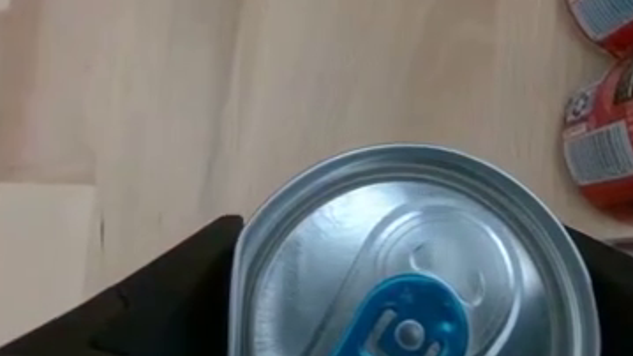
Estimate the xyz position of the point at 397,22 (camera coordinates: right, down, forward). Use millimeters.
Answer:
(33, -63, 227)

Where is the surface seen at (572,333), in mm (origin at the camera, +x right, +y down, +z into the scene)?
(35, 21, 77)

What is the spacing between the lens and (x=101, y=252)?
24.6cm

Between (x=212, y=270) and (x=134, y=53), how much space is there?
19.9 centimetres

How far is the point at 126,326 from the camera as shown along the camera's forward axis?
2.59 inches

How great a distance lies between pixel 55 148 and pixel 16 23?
6.1cm

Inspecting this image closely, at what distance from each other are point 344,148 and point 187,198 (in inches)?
3.06

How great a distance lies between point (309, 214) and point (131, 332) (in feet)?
0.101

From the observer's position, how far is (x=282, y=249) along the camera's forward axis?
3.33 inches

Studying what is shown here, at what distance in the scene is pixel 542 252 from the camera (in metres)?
0.080

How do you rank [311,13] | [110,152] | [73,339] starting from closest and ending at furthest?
[73,339], [311,13], [110,152]

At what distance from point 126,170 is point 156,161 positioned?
0.043 feet

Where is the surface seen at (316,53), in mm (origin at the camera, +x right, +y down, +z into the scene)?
(0, -49, 222)

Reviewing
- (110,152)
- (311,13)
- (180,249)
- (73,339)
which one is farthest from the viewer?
(110,152)

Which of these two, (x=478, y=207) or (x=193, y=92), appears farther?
(x=193, y=92)

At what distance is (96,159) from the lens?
0.251 meters

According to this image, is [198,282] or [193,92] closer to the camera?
[198,282]

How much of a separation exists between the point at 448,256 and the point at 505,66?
17.0 cm

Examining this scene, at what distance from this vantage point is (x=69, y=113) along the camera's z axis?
0.253 meters

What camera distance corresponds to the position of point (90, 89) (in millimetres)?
255

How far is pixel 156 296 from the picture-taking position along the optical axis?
0.073 m

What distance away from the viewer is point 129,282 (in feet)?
0.256

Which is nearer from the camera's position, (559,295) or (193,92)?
(559,295)
